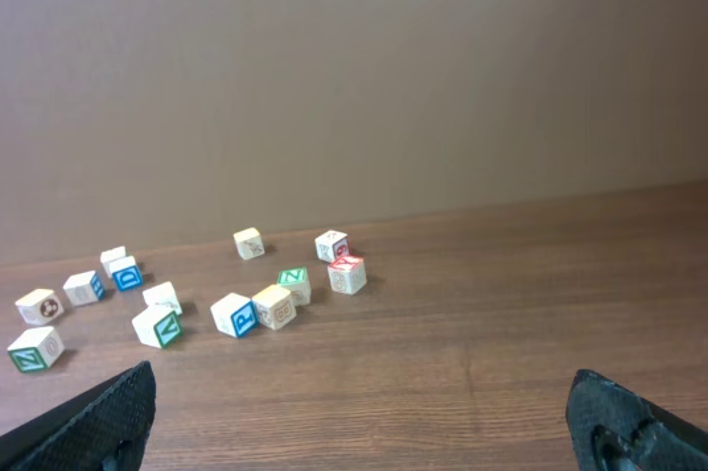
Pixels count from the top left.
(1) Would 'it's to the left of the white cube at (36, 350)' be a correct hint for locating the green-faced cube at (293, 280) in this photo?
[A] yes [B] no
Solution: [B]
(2) If the white cube at (36, 350) and the pale wooden cube at (274, 300) swapped places, which one would move rightward in the picture, the white cube at (36, 350) or the pale wooden cube at (274, 300)?
[A] the white cube [B] the pale wooden cube
Solution: [A]
